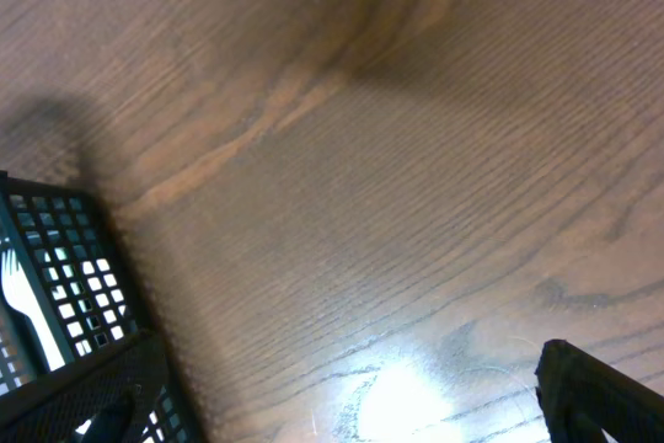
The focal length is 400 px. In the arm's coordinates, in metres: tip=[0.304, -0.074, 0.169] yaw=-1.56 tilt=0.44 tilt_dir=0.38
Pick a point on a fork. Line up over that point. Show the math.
Fork: at (16, 289)
Where the gripper would land: (393, 266)
Offset right in the image ≈ -0.294 m
Offset up in the image ≈ -0.027 m
Image right, in the arm's axes = (cos(yaw), sin(yaw)) = (cos(-1.56), sin(-1.56)) = (0.011, -1.000)
Image up, in the arm's axes = (-sin(yaw), cos(yaw)) = (1.000, 0.011)
Move = offset right · image right + offset up · image up = -0.294 · (0.011, -1.000) + (-0.027) · (1.000, 0.011) = (-0.030, 0.294) m
Goal = tip + move = (0.304, -0.074) + (-0.030, 0.294) = (0.274, 0.220) m
Distance to move = √((-0.030)² + 0.294²) = 0.296 m
Lined up to begin with (within 0.02 m)? 0.296 ≥ 0.02, so no
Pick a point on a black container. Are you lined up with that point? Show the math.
Black container: at (38, 219)
Where the gripper would land: (393, 266)
Offset right in the image ≈ -0.218 m
Offset up in the image ≈ 0.030 m
Image right, in the arm's axes = (cos(yaw), sin(yaw)) = (cos(-1.56), sin(-1.56)) = (0.011, -1.000)
Image up, in the arm's axes = (-sin(yaw), cos(yaw)) = (1.000, 0.011)
Move = offset right · image right + offset up · image up = -0.218 · (0.011, -1.000) + 0.030 · (1.000, 0.011) = (0.028, 0.218) m
Goal = tip + move = (0.304, -0.074) + (0.028, 0.218) = (0.332, 0.144) m
Distance to move = √(0.028² + 0.218²) = 0.220 m
Lined up (within 0.02 m)? 0.220 ≥ 0.02, so no
